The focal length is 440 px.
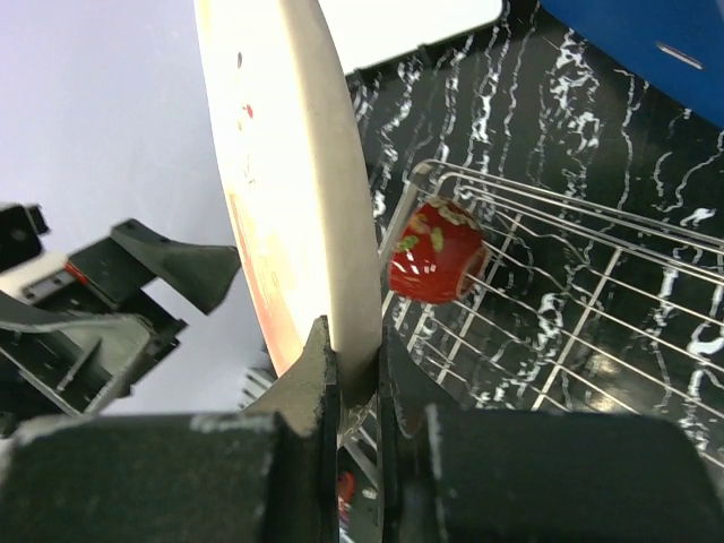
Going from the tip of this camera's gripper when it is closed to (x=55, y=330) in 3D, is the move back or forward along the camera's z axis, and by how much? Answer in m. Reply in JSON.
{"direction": "forward", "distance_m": 0.095}

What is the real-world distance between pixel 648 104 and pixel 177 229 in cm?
67.2

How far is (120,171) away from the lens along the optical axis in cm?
67.2

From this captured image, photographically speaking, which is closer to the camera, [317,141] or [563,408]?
[317,141]

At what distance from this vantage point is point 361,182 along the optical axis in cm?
9.8

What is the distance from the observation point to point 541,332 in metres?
0.444

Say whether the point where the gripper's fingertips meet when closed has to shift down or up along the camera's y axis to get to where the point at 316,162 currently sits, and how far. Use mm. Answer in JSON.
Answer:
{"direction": "up", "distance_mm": 43}

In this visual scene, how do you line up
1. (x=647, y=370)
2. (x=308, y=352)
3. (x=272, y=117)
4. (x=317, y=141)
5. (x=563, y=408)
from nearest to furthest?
(x=317, y=141)
(x=308, y=352)
(x=272, y=117)
(x=647, y=370)
(x=563, y=408)

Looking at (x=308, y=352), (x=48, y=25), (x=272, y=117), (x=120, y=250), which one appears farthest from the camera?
(x=48, y=25)

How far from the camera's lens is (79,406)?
25.6 cm

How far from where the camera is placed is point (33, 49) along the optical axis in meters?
0.586

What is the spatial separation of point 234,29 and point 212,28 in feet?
0.095

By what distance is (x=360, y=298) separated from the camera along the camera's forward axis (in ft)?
0.341

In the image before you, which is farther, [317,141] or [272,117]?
[272,117]

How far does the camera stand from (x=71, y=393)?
0.843 ft

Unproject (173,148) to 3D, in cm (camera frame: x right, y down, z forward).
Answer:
(-31.4, -20.8, 71.6)

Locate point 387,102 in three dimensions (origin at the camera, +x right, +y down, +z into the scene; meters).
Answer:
(0.033, -0.276, 0.702)

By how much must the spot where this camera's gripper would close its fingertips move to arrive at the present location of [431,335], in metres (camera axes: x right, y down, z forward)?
(0.082, 0.053, 0.398)

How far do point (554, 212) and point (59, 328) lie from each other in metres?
0.435

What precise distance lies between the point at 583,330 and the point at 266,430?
43.3cm

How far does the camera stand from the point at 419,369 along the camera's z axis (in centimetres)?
10.1

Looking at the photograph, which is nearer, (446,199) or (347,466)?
(446,199)

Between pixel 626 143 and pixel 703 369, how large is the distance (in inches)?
8.40

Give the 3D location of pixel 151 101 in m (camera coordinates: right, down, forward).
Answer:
(-0.336, -0.273, 0.684)

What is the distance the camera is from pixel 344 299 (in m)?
0.102

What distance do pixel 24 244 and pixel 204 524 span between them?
14.37 inches

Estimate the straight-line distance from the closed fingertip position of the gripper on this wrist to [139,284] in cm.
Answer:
23.9
